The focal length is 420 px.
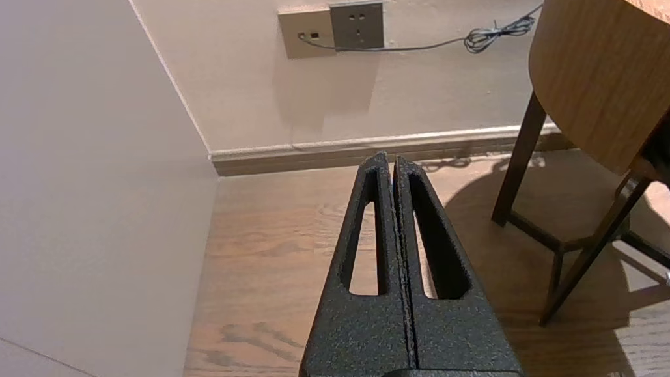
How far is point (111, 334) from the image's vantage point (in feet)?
1.81

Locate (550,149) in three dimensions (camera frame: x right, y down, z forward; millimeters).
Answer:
(470, -85, 907)

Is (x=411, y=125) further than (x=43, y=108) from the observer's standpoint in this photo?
Yes

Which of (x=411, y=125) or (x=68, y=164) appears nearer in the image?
(x=68, y=164)

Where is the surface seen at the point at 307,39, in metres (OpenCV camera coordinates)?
(-0.045, -0.248, 0.709)

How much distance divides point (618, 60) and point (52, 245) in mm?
576

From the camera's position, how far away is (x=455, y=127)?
882 millimetres

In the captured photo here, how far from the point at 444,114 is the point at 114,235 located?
2.024ft

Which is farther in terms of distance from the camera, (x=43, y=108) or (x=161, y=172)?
(x=161, y=172)

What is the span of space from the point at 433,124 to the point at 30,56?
0.67 metres

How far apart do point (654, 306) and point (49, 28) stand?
96.2cm

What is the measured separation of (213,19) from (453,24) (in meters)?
0.39

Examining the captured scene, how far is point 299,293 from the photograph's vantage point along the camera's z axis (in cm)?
77.7

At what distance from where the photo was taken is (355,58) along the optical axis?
745 millimetres

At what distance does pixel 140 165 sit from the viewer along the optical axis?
64.8 centimetres

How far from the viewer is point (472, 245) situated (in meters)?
0.80

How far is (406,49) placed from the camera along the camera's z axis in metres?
0.73

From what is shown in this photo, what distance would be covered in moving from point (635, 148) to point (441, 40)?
1.385 feet

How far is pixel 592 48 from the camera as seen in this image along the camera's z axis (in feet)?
1.18

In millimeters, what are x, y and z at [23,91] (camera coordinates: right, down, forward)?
(-315, -98, 445)

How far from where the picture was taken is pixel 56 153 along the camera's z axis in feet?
1.58
